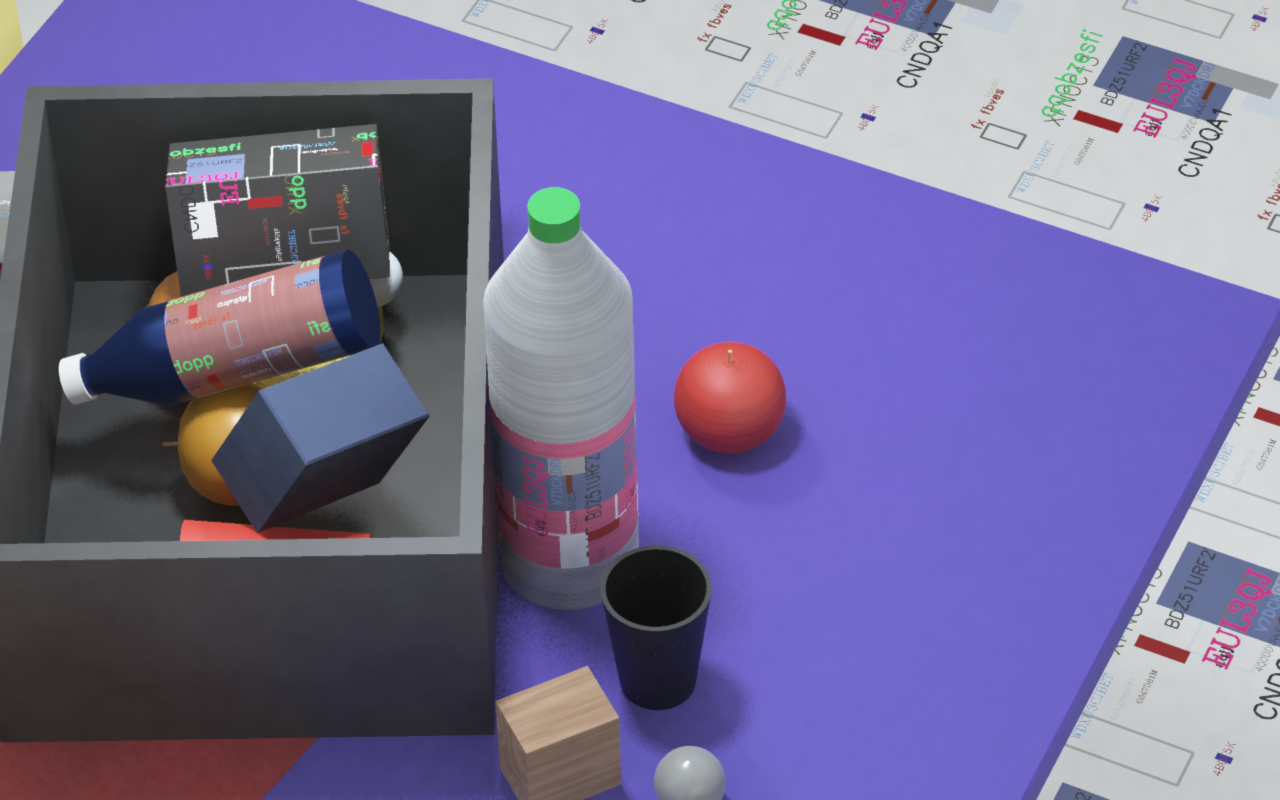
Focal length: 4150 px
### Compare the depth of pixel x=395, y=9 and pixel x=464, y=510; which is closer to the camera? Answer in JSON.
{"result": "pixel x=464, y=510"}

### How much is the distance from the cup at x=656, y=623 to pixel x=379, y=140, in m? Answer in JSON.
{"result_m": 0.38}

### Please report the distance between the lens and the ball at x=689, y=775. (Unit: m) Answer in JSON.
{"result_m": 2.45}

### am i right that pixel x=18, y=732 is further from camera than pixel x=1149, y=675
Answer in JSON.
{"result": false}

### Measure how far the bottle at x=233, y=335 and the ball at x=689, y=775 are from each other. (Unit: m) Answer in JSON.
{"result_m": 0.40}

